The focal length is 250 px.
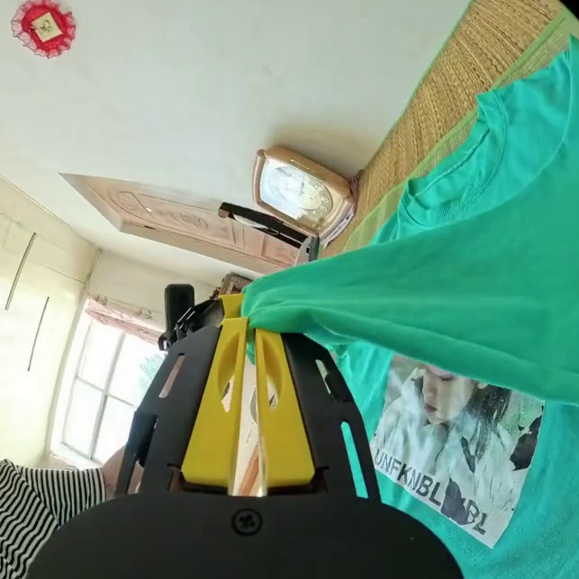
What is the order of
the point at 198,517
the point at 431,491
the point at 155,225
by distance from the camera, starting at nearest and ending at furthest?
the point at 198,517
the point at 431,491
the point at 155,225

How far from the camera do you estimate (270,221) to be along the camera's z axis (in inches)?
53.70

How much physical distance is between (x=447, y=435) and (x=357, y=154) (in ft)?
2.762

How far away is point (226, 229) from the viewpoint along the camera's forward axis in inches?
73.08

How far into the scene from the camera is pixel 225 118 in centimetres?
77.7

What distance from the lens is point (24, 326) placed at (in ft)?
6.489

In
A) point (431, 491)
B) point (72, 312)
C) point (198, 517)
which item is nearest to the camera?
point (198, 517)

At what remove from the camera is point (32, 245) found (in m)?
1.929

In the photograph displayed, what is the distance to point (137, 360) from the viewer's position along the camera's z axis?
3.147 metres

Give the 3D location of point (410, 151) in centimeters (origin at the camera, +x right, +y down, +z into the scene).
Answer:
(28.2, -31.8, 51.1)

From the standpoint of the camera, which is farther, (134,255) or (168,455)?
(134,255)

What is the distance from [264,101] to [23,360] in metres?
3.856

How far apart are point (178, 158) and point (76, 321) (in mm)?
3513

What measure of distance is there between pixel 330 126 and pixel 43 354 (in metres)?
4.129

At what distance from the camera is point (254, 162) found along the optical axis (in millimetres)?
982

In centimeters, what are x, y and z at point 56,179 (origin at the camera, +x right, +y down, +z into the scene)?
(-179.7, -98.8, 137.5)

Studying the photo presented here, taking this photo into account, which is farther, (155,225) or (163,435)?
(155,225)

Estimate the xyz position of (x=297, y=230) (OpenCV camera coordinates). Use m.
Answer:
(0.048, -0.322, 1.387)

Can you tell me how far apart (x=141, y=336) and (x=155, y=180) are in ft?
8.613

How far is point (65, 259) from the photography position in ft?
8.380

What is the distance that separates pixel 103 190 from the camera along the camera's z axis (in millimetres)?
1626

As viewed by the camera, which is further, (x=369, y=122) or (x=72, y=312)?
(x=72, y=312)

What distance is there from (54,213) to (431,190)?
140.62 inches
